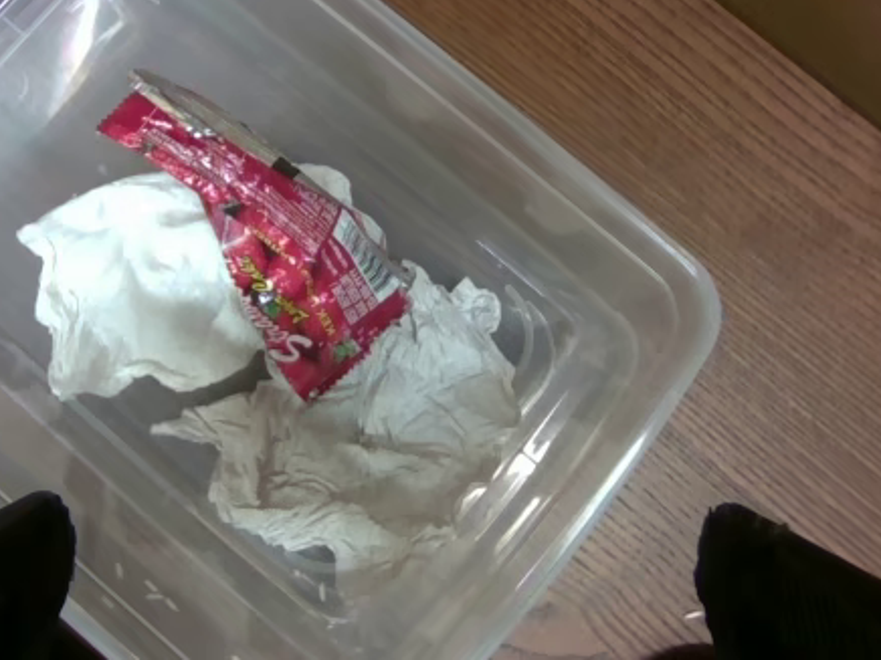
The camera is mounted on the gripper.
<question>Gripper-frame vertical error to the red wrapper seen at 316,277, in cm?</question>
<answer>down by 2.9 cm</answer>
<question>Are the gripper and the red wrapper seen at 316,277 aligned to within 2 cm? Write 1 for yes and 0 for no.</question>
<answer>0</answer>
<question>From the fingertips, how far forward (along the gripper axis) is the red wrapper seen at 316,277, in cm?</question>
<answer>15.5 cm</answer>
